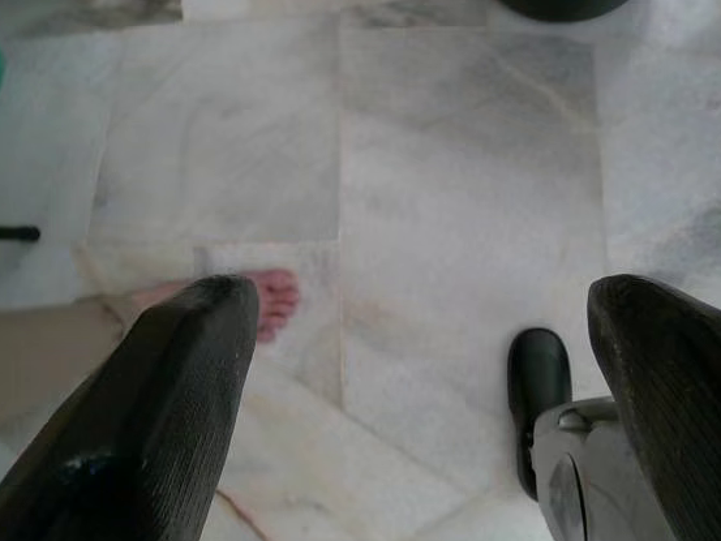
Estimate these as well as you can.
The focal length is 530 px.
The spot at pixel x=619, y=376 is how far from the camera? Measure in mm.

Estimated at 87 mm.

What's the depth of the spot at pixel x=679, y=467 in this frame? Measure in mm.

Its depth is about 69 mm.

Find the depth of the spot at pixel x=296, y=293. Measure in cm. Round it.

Approximately 63 cm.

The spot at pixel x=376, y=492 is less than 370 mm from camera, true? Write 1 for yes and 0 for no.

0

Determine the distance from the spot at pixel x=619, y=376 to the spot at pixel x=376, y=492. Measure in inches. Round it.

I'd say 22 in.

